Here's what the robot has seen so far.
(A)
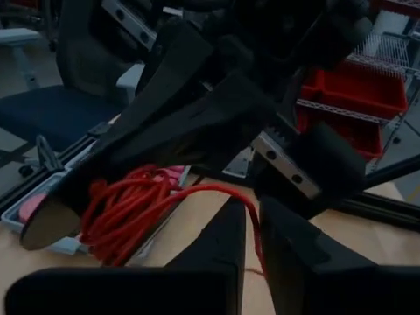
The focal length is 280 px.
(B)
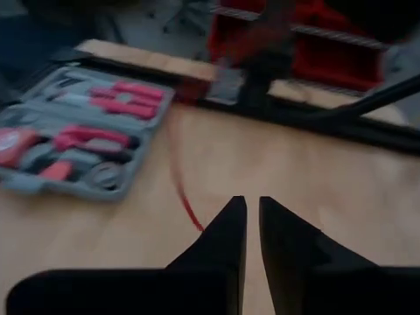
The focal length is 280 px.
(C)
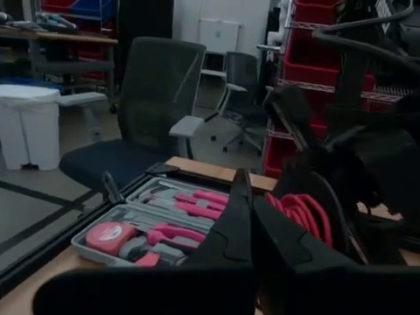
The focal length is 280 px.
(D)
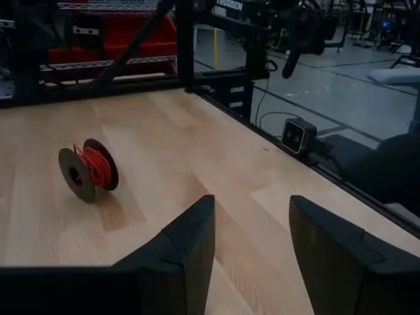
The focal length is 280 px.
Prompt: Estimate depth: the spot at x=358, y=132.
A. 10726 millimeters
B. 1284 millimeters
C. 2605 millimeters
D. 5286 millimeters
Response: C. 2605 millimeters

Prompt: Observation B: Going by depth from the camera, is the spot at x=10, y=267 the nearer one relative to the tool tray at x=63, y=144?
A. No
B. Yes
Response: B. Yes

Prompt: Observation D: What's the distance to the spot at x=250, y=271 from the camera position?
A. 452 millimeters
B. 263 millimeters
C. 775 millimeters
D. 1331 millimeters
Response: B. 263 millimeters

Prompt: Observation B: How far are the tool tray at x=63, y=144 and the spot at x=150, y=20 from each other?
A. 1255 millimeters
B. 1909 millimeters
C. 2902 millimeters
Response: C. 2902 millimeters

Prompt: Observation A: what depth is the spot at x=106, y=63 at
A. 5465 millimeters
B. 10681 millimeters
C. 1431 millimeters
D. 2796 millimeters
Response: C. 1431 millimeters

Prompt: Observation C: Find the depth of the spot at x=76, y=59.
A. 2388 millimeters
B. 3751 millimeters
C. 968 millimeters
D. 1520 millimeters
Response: B. 3751 millimeters

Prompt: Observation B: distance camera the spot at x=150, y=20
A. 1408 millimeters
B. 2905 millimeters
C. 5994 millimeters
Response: B. 2905 millimeters

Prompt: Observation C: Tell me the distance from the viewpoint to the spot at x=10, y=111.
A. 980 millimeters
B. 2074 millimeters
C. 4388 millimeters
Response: B. 2074 millimeters

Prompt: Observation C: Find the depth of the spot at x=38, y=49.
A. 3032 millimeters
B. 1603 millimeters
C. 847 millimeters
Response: A. 3032 millimeters

